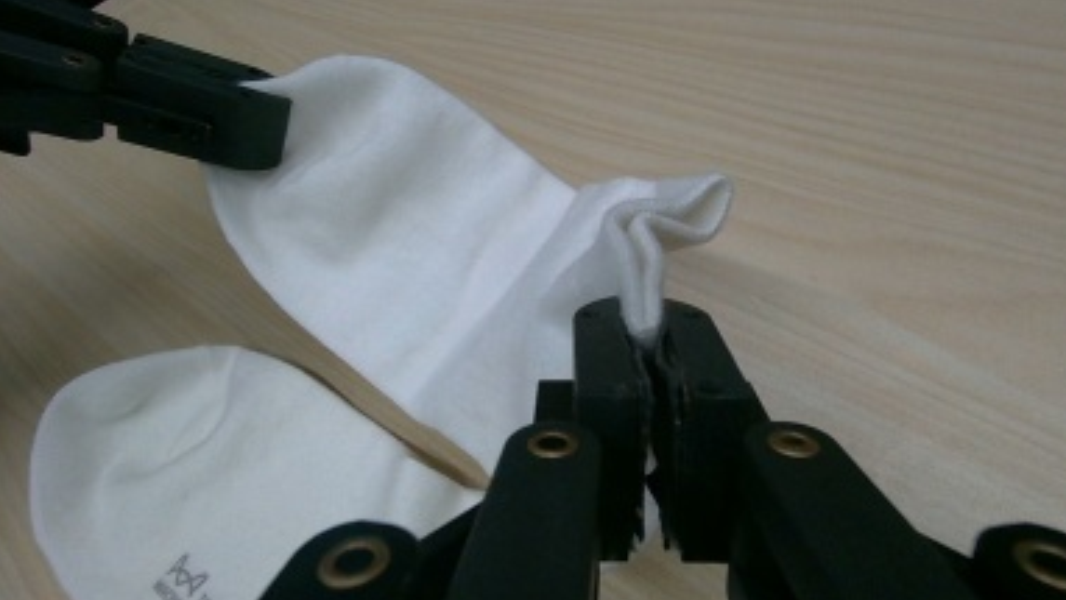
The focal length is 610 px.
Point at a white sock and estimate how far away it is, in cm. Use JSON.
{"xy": [207, 459], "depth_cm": 18.2}
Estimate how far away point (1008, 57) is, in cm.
21.0
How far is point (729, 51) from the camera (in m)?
0.24
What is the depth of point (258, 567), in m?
0.16
